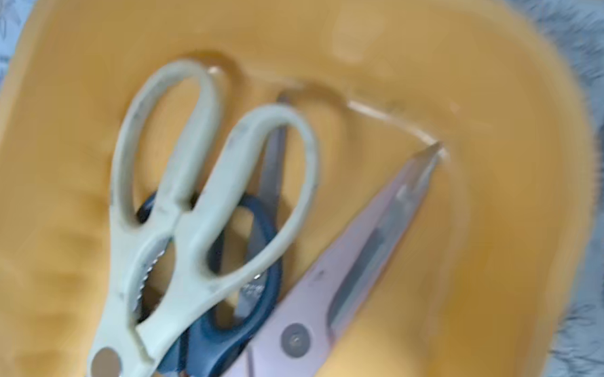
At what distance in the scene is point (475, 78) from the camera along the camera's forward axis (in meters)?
0.144

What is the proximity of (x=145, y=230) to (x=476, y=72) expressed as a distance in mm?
121

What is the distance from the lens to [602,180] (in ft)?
0.594

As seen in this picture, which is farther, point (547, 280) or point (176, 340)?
point (176, 340)

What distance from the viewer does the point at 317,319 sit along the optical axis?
0.163 m

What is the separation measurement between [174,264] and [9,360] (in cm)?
6.5

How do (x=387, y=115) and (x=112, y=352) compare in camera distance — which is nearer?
(x=112, y=352)

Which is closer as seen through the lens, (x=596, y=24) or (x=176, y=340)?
(x=176, y=340)

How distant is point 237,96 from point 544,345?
0.458 feet

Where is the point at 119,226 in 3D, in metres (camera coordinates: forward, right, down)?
(0.171, -0.069, 0.014)

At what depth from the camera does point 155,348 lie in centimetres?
15.8

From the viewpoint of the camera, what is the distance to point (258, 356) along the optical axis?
0.160 m

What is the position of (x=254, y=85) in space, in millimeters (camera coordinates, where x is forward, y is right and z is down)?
(194, -20, -37)

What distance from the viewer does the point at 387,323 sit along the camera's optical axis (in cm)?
17.4

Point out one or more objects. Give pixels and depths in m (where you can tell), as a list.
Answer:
- shallow orange-yellow plastic storage box (528,253)
- pale pink-handled steel scissors (280,366): 0.159 m

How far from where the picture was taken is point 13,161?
138 mm

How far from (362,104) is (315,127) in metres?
0.020

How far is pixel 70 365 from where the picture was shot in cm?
17.8
